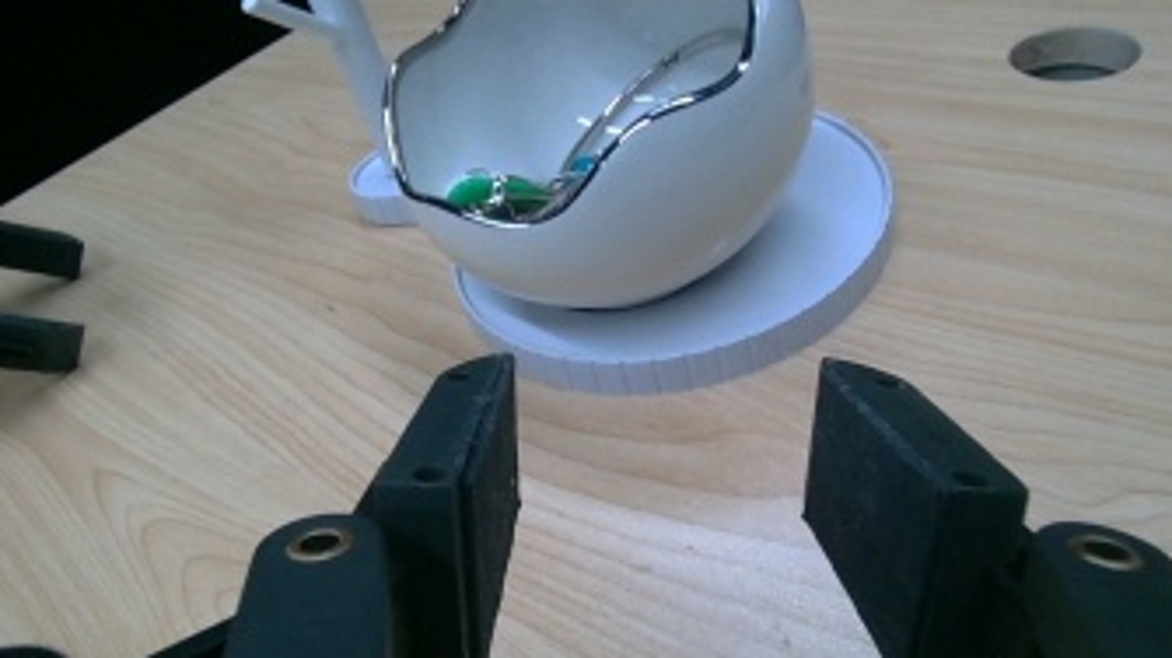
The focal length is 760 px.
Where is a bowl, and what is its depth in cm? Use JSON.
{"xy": [596, 103], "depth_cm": 30.0}
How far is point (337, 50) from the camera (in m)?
0.321
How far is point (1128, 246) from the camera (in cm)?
24.5
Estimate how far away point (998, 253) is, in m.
0.256
